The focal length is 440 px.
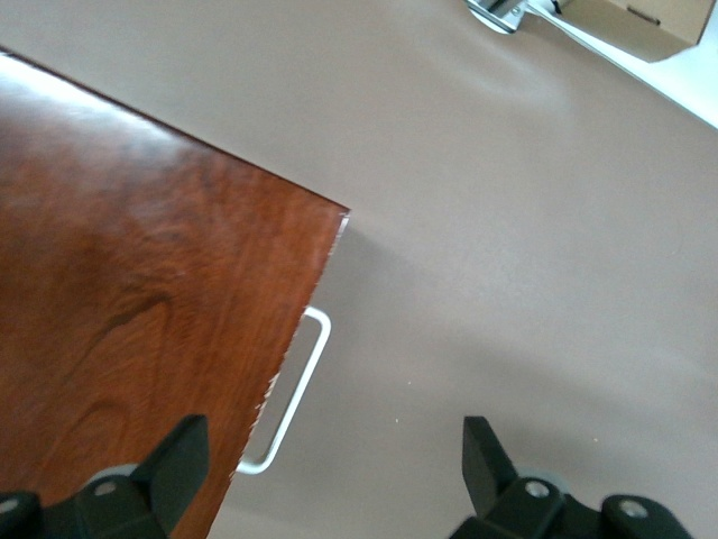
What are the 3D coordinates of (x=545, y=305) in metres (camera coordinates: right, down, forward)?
(0.260, 0.045, 0.615)

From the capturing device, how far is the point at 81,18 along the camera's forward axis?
46.8 cm

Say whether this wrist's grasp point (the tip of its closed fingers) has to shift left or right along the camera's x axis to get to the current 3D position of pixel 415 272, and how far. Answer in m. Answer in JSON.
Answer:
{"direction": "right", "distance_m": 0.080}

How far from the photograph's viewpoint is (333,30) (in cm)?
51.7

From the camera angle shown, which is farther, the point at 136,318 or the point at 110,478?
the point at 136,318

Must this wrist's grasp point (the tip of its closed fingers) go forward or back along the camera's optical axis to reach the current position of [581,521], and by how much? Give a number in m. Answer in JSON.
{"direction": "back", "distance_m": 0.064}

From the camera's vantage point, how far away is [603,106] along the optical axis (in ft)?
1.948

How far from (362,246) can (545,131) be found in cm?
29.3

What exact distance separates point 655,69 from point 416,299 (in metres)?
0.466

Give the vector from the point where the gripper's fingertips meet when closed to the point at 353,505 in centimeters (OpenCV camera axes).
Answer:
(-0.2, 25.9, 43.6)

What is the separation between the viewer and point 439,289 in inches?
22.93

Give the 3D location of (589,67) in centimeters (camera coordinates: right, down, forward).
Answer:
(30.7, -27.9, 58.4)

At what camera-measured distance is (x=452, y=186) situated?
0.568 meters

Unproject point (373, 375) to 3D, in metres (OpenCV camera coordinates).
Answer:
(0.014, 0.135, 0.581)

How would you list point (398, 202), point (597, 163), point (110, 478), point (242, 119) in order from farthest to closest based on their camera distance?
point (597, 163) → point (398, 202) → point (242, 119) → point (110, 478)

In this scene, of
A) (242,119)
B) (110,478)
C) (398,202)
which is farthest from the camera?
(398,202)

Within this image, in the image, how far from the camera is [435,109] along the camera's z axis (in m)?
0.552

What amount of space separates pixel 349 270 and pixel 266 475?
293mm

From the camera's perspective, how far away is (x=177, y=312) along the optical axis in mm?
322

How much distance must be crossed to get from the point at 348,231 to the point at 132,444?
0.328 meters

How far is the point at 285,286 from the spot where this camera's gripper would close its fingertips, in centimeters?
18.4

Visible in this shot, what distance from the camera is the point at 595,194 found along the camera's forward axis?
0.608m

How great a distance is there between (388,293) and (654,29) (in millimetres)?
476

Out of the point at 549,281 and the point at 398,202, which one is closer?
the point at 398,202

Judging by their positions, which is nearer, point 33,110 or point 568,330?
point 33,110

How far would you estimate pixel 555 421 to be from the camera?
2.108 ft

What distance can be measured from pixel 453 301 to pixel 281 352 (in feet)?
1.023
